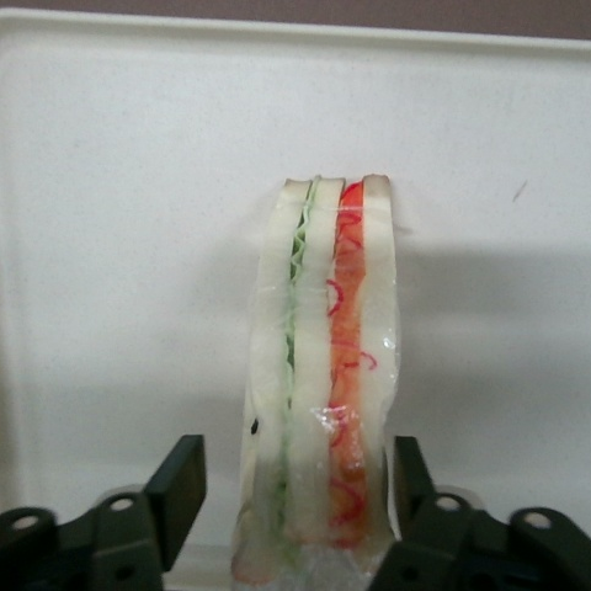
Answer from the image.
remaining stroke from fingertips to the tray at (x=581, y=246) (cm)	6.0
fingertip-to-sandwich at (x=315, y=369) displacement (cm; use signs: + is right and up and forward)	0.6, 3.4, -1.2
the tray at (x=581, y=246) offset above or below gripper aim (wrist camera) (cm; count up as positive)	6.8
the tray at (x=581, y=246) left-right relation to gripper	right
